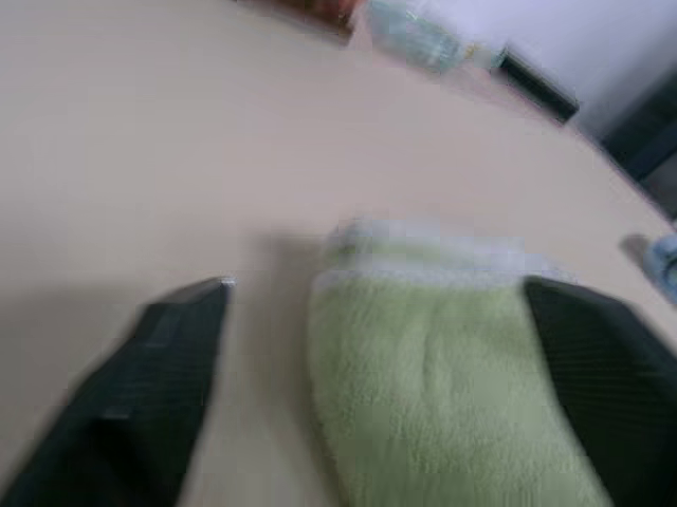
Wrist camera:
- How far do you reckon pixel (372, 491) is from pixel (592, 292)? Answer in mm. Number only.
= 80
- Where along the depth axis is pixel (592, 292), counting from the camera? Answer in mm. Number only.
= 84
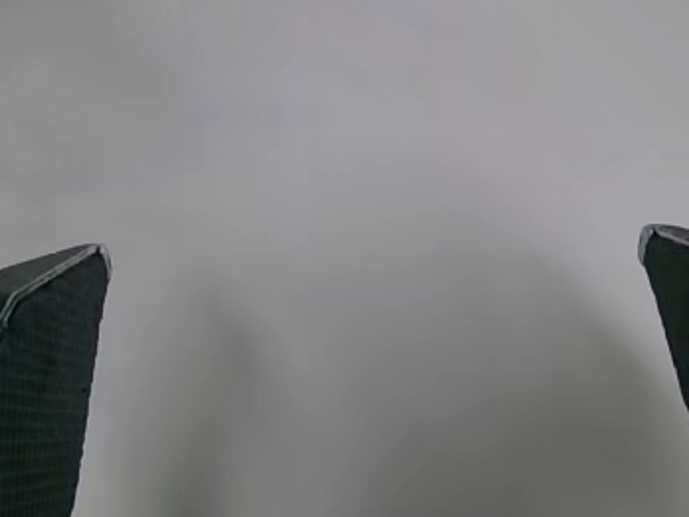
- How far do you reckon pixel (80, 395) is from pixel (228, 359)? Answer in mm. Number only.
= 53
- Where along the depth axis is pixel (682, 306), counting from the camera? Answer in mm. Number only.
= 95
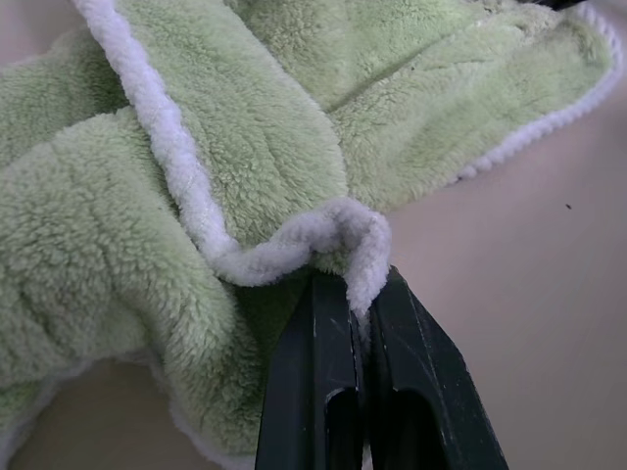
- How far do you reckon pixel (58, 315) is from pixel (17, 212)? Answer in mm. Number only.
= 19
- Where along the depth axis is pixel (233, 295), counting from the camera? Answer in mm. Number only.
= 80
